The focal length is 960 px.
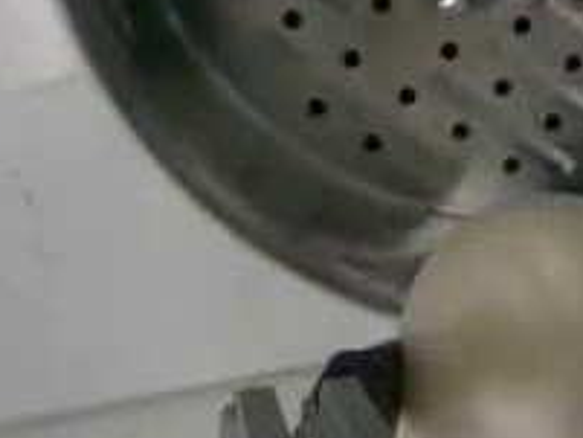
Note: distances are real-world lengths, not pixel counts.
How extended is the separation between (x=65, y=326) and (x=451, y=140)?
0.29 meters

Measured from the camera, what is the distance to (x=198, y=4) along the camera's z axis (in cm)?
34.4

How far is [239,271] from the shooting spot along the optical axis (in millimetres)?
557

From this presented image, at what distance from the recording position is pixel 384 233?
0.33 metres

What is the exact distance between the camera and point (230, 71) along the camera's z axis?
0.35 metres

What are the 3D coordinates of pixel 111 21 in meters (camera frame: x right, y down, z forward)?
(-0.047, -0.054, 0.278)

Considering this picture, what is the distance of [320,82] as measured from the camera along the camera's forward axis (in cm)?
35.4

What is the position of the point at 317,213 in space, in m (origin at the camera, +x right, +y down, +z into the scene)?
(0.010, -0.002, 0.320)

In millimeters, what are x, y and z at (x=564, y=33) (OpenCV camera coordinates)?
(99, -68, 338)

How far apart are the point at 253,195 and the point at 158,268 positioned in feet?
0.87

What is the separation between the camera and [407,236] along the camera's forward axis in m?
0.33

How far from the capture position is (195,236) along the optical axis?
0.55 meters

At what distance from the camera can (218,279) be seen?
1.836ft

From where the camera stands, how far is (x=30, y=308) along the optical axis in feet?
1.87
